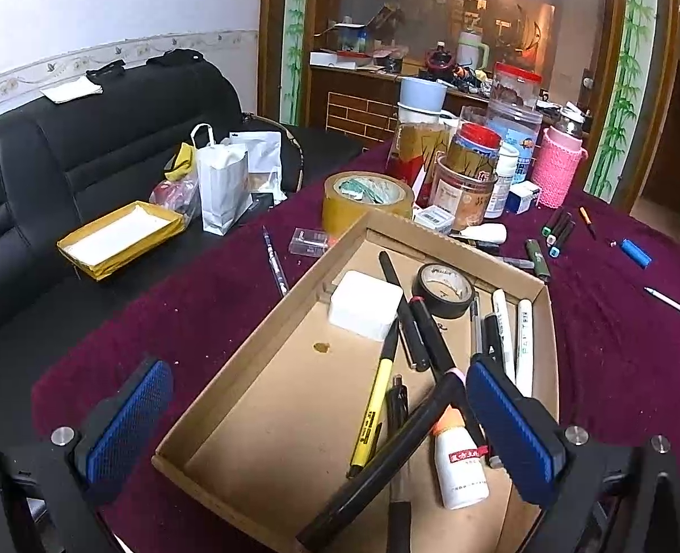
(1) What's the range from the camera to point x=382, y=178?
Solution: Seen from the camera, point x=382, y=178 lies at a depth of 17.6 in.
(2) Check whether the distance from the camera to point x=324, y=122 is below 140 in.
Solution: Yes
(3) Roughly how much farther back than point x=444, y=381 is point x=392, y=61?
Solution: Along the depth axis, point x=392, y=61 lies beyond point x=444, y=381 by 43.0 in.
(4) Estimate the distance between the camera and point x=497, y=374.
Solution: The camera sees point x=497, y=374 at a depth of 3.7 in.
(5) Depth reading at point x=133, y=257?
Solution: The depth of point x=133, y=257 is 30.6 in.
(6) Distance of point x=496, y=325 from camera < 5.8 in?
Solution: No
